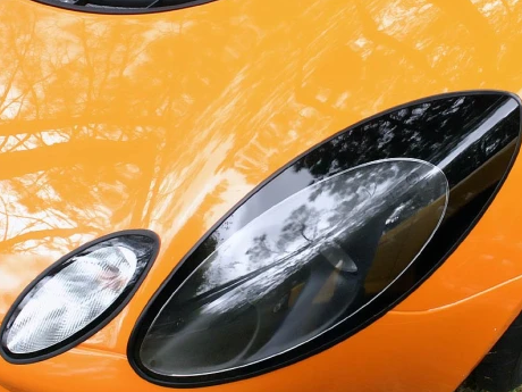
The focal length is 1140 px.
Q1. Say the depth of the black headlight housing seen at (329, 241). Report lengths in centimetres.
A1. 107.6 cm

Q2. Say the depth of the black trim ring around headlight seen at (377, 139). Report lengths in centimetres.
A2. 108.9 cm

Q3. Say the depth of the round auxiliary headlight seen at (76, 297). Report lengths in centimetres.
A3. 107.4 cm

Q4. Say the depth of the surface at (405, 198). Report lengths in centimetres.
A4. 108.6 cm

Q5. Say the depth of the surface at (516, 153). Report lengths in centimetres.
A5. 110.1 cm

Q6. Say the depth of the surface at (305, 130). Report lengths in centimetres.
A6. 109.4 cm

